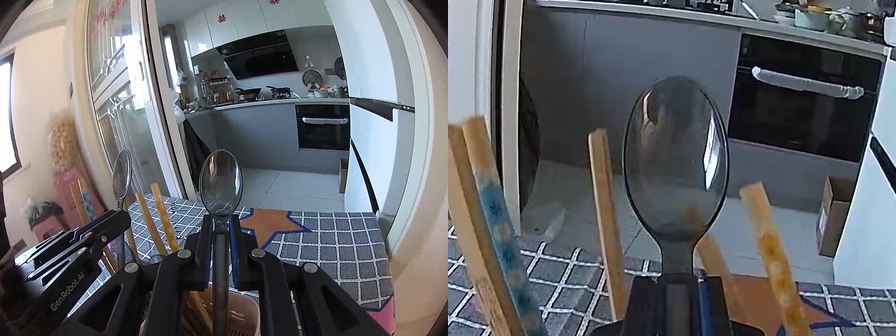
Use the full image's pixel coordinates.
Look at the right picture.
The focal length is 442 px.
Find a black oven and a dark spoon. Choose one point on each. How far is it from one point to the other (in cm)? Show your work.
Black oven: at (807, 111), depth ≈ 176.7 cm
Dark spoon: at (676, 168), depth ≈ 13.0 cm
Difference in the image plane ≈ 59.8 cm
Depth difference = 176.7 - 13.0 = 163.7 cm
Distance = √(difference in the image plane² + depth difference²) = √(59.8² + 163.7²) = 174.3 cm
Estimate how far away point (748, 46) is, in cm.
172.3
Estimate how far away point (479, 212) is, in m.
0.092
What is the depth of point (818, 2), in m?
2.043
